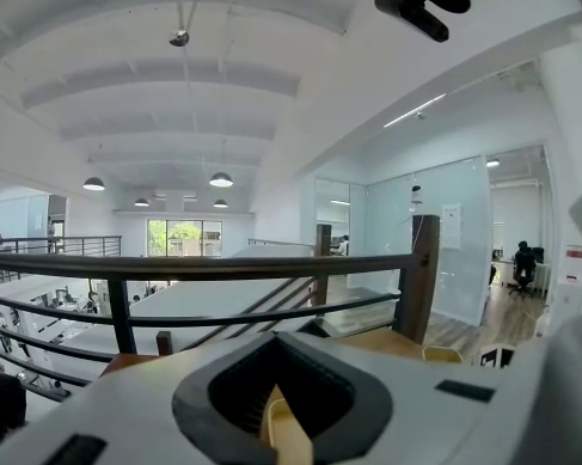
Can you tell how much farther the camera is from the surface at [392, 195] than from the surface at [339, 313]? 65 cm
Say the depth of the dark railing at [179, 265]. 52 cm
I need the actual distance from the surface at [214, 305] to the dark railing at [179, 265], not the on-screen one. 177 cm
